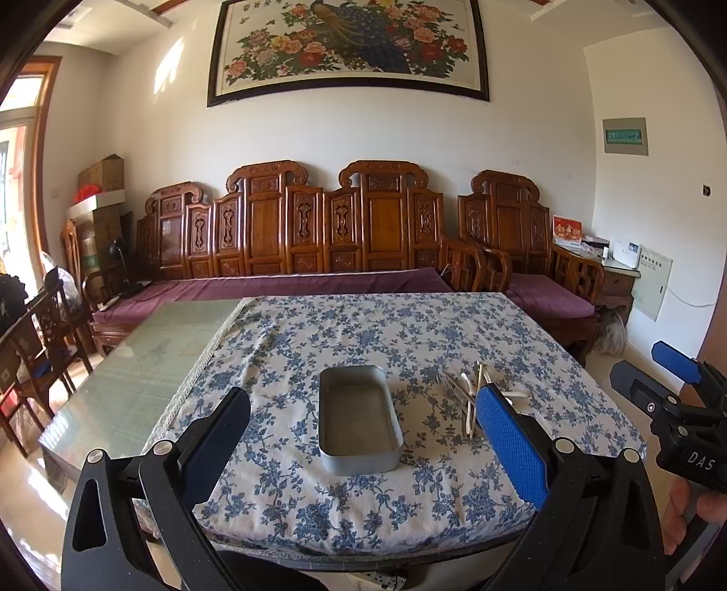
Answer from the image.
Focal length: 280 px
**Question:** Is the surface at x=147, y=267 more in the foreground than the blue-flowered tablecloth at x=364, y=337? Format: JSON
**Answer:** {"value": false}

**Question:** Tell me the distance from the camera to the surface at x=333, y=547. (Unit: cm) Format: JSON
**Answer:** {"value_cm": 26.5}

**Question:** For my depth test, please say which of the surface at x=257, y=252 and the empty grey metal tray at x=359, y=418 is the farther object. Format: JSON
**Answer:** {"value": "surface at x=257, y=252"}

